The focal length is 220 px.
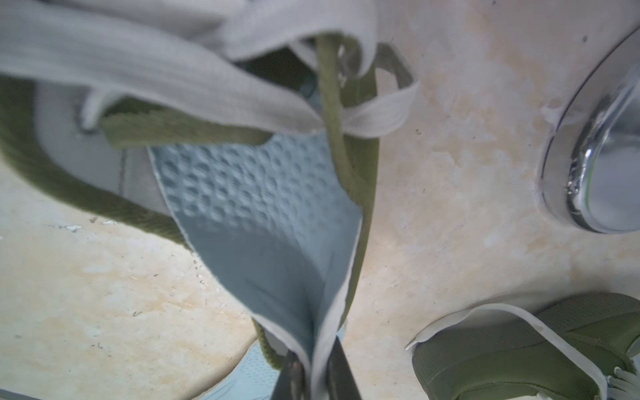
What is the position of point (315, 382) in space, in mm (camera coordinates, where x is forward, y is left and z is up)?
(73, 0, -53)

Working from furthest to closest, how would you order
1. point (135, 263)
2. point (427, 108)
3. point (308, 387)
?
point (135, 263) → point (427, 108) → point (308, 387)

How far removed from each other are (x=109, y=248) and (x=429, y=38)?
0.787ft

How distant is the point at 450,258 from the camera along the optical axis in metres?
0.203

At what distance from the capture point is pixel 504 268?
218 mm

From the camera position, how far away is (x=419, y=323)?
239 mm

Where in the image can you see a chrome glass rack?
(595,166)

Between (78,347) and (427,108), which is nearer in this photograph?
(427,108)

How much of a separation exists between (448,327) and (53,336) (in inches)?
14.39

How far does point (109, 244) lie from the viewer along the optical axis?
15.5 cm

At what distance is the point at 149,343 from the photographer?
0.660 ft

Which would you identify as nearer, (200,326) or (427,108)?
(427,108)

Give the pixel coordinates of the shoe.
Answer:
[69, 194]

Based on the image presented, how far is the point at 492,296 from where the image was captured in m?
0.234

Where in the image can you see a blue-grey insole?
(263,214)

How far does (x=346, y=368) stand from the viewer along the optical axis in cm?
7.3

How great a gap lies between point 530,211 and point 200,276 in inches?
10.98

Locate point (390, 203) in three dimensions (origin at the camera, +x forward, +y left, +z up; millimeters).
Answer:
(170, -56, 4)

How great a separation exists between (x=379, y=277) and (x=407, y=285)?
0.104 ft

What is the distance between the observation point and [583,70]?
0.476 feet
